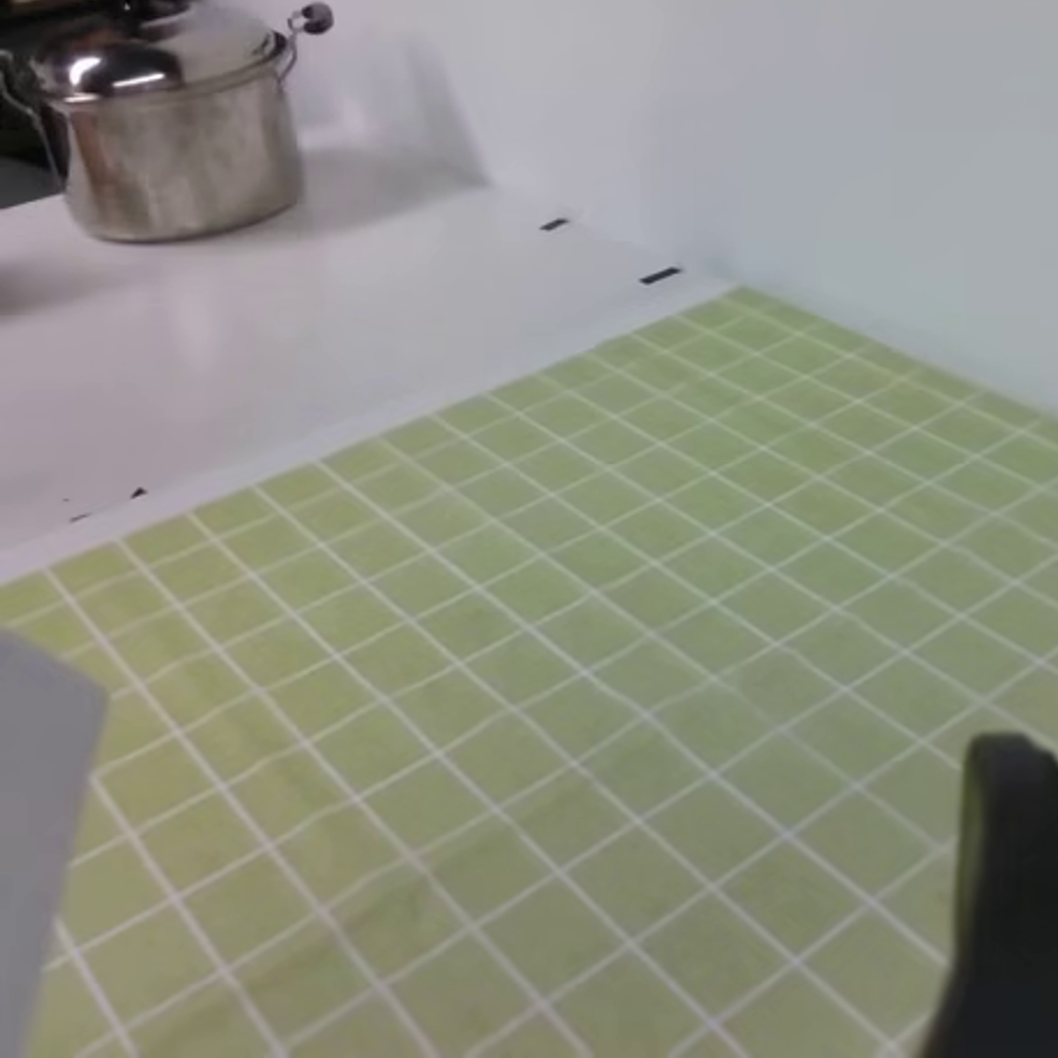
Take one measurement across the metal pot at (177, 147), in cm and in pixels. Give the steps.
Actual span ≈ 19.6 cm
Edge pixels: (162, 239), (171, 7)
Span in pixels = √((171 − 162)² + (239 − 7)²) = 232 px
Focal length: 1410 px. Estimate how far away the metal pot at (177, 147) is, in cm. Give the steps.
Depth = focal length × actual span ÷ span in pixels = 1410 × 19.6 ÷ 232 = 119.1 cm
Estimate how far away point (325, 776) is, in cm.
60.3
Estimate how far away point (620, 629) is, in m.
0.677
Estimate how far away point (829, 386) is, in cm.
87.2
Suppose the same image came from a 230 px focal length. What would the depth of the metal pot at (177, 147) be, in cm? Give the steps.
Depth = focal length × actual span ÷ span in pixels = 230 × 19.6 ÷ 232 = 19.4 cm
